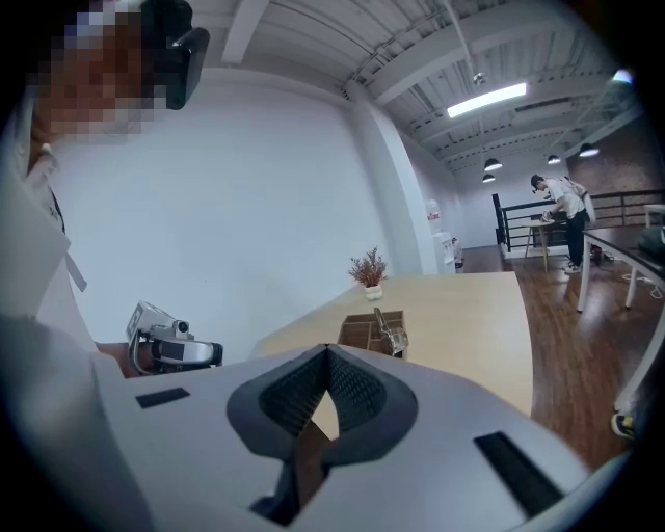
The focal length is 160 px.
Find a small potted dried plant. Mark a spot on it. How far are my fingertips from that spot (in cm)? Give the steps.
Where the fingertips would meet: at (322, 340), depth ≈ 10.7 cm
Small potted dried plant: at (368, 270), depth ≈ 78.3 cm
Ahead = object depth − fingertip depth = 78.3 − 10.7 = 67.6 cm
Right of the fingertips ≈ 18.9 cm
Down from the fingertips ≈ -3.2 cm
Total distance = √(ahead² + right² + down²) = √(67.6² + 18.9² + (-3.2)²) = 70.3 cm
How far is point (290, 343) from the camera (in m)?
0.66
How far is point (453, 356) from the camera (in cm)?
32.2
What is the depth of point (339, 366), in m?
0.09
